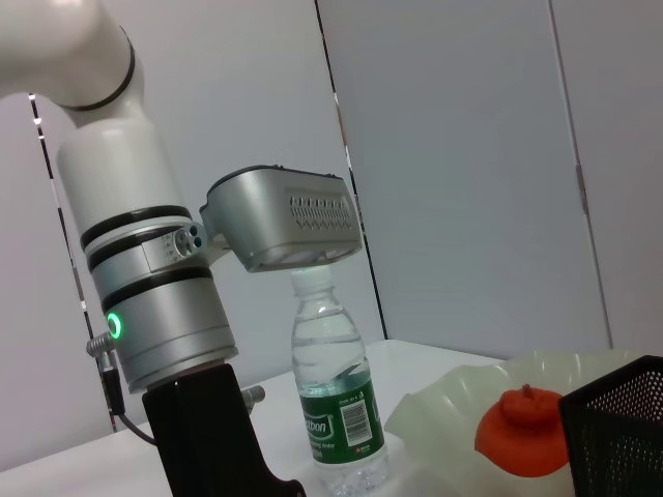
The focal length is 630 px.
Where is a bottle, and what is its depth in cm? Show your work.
Position in the image: (329, 362)
Edge pixels: (298, 389), (370, 374)
Size in the image = sqrt((370 - 298)^2 + (389 - 374)^2) = 74 px
Actual size ≈ 5.8 cm
Distance = focal length * actual size / size in the image = 630 * 5.8 / 74 = 49.4 cm
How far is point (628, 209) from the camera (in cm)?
56.3
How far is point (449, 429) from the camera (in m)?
0.515
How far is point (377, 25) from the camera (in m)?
0.819
